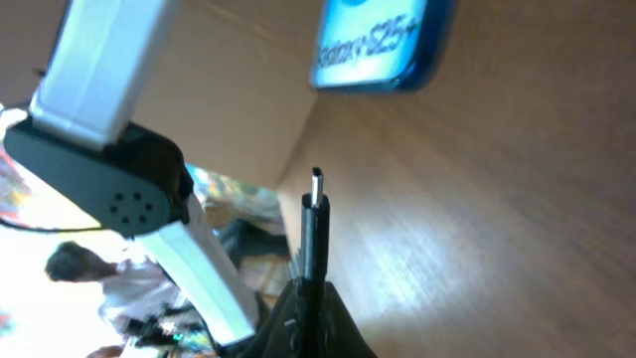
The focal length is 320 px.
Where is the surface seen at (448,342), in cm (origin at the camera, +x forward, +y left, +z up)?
(31.5, -13.2, -16.2)

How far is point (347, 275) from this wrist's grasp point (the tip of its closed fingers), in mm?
425

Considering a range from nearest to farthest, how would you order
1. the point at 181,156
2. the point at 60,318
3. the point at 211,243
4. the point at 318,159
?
the point at 181,156 < the point at 211,243 < the point at 318,159 < the point at 60,318

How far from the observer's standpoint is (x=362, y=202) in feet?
1.713

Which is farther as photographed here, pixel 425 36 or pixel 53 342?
pixel 53 342

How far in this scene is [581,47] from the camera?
0.281 metres

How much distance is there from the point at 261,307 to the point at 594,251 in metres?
0.379

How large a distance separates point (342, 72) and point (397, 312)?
35.3 cm

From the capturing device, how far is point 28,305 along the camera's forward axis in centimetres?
275.1

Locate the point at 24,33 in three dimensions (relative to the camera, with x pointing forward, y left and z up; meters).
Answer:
(0.691, 0.628, 0.312)

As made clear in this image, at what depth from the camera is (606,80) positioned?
257mm

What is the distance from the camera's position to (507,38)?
35.6 cm

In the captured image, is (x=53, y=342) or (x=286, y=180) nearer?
(x=286, y=180)

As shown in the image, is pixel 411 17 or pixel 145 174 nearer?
pixel 411 17

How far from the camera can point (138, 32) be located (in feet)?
0.712

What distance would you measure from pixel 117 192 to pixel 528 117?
37.3 centimetres

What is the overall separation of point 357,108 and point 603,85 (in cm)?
40.5

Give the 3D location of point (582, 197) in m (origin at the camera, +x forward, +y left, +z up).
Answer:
(0.248, -0.208, -0.015)

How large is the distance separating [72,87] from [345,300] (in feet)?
1.389

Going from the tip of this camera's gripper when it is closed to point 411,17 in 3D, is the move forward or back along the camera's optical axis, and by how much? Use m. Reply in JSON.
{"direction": "back", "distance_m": 0.020}

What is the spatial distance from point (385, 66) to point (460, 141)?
32.9 cm

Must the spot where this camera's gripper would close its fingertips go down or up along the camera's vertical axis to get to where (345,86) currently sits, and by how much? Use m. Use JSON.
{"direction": "up", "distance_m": 0.064}

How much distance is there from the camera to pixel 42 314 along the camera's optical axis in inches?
110.64

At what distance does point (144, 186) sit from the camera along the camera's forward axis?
0.855 feet

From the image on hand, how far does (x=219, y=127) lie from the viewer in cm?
85.2

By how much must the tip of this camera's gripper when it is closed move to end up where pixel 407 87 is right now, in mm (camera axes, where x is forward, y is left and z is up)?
(-17, -23, 57)

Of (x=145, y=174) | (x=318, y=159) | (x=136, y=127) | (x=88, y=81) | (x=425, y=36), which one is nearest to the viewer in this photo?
(x=425, y=36)
